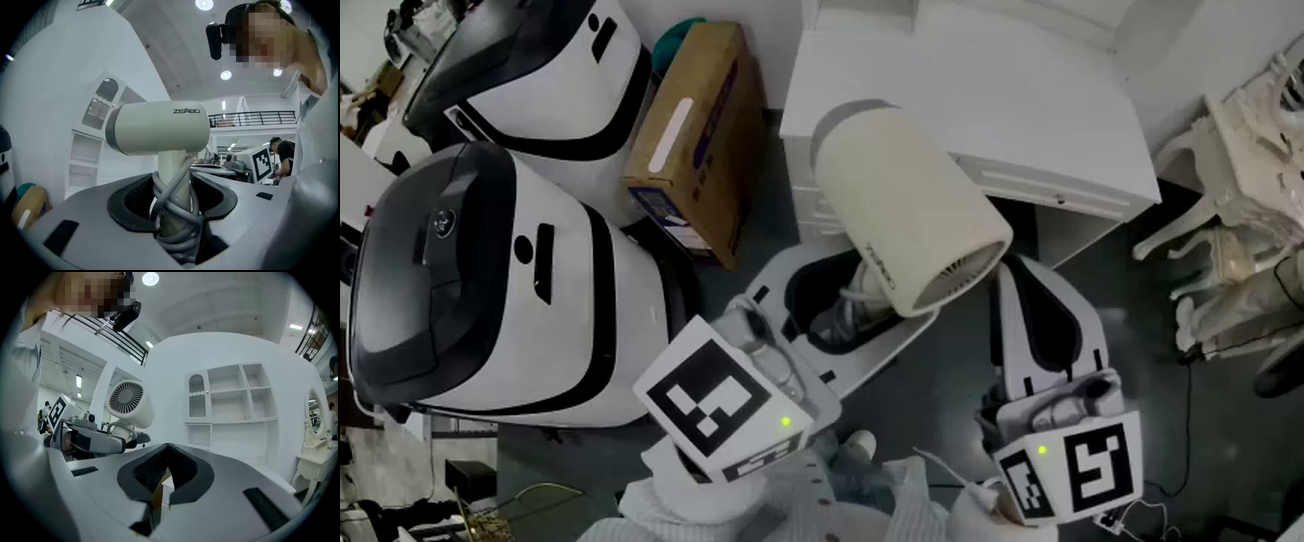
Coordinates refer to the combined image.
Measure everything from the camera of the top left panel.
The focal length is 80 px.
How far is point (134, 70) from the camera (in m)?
1.10
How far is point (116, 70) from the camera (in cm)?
83.2
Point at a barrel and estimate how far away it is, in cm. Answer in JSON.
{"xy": [159, 126], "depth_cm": 7.6}
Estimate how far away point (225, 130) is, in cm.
363.2
